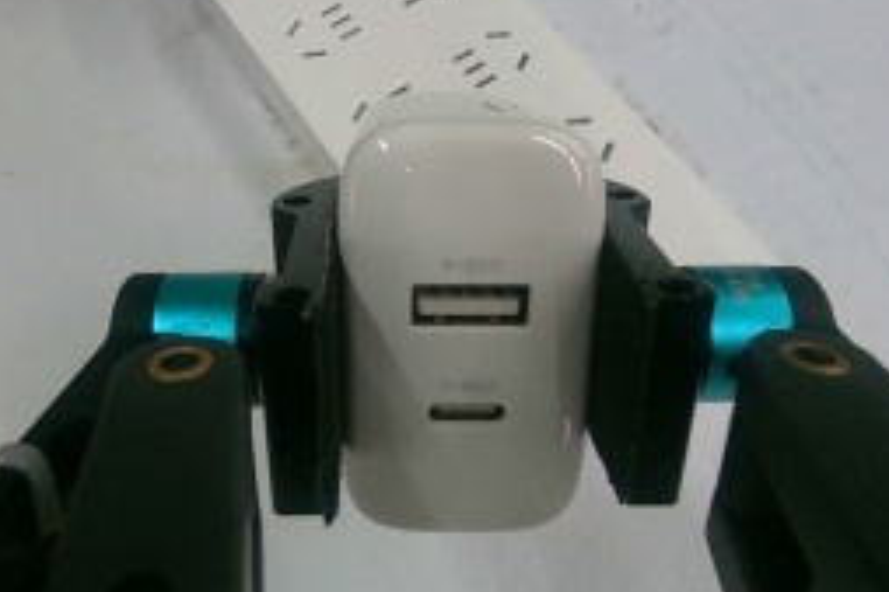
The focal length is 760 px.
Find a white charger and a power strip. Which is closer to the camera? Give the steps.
White charger: at (470, 180), depth ≈ 9.4 cm
Power strip: at (369, 12), depth ≈ 25.7 cm
Compare the depths: 9.4 < 25.7
Answer: white charger
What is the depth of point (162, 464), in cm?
6.2
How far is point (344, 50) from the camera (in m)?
0.252
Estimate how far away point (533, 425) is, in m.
0.104
